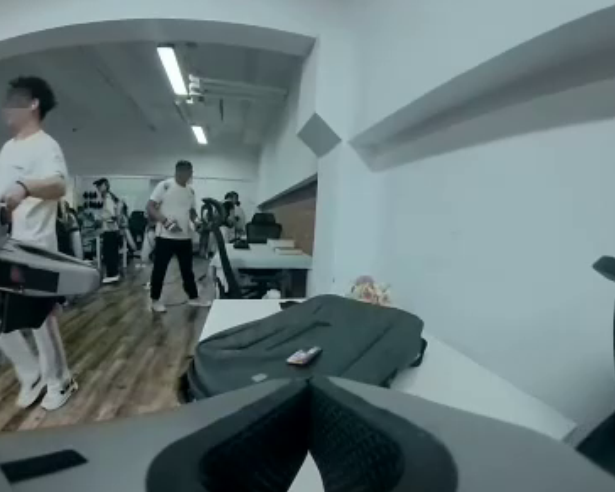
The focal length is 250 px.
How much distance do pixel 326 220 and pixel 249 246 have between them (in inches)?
52.43

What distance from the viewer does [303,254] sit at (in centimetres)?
220.5

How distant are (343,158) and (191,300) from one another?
249.3cm

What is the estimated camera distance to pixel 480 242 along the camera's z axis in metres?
0.679

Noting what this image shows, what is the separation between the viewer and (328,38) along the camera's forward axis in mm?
1196

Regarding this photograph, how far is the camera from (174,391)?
1.299 meters

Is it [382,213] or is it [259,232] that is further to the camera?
[259,232]

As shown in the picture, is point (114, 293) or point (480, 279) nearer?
point (480, 279)

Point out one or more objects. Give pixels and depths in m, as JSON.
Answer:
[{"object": "bag", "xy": [308, 338], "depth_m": 0.514}]

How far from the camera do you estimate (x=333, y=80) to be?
3.982 feet

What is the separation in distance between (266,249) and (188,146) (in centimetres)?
366.0

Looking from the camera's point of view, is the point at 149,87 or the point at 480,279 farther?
the point at 149,87

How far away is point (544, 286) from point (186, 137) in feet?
18.558

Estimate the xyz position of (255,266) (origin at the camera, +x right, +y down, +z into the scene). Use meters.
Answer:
(-0.403, 0.158, 1.964)

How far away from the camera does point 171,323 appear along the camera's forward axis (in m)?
2.228

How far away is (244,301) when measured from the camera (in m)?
0.857

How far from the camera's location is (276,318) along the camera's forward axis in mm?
585

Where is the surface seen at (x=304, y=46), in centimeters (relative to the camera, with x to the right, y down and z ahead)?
(-2.3, -121.8, 133.1)
